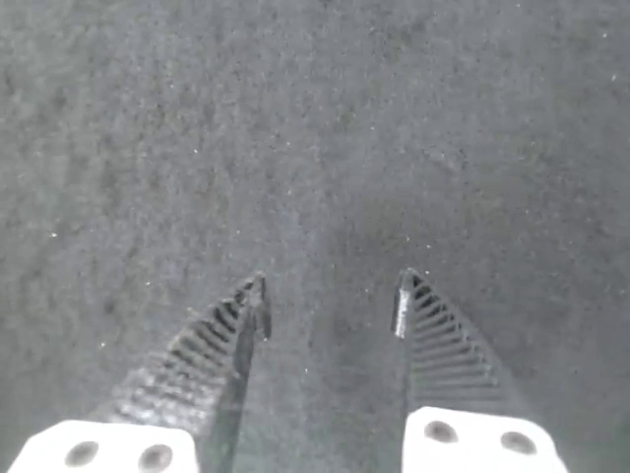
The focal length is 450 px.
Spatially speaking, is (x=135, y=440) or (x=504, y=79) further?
(x=504, y=79)

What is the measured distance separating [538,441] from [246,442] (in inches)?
4.03

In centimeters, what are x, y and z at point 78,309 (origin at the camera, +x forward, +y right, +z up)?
(15.6, -8.0, -2.8)

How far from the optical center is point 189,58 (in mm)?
152

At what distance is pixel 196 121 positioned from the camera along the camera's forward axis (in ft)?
0.497

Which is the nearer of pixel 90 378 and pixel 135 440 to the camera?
pixel 135 440

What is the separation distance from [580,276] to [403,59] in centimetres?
8.7

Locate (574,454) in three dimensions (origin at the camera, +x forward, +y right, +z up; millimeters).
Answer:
(138, 82, -70)

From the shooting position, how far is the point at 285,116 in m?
0.148

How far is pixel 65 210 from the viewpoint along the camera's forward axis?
0.514ft

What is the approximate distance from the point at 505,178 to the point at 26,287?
16.6 centimetres

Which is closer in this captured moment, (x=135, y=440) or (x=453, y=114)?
(x=135, y=440)

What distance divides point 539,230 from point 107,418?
127 millimetres

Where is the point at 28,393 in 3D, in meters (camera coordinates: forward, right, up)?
(0.159, -0.100, -0.058)

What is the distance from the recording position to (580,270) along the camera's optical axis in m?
0.138

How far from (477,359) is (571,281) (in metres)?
0.065

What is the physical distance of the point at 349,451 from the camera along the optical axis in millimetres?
146

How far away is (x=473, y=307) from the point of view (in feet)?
0.465

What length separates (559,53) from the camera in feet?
0.456

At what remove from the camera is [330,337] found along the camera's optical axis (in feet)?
0.481
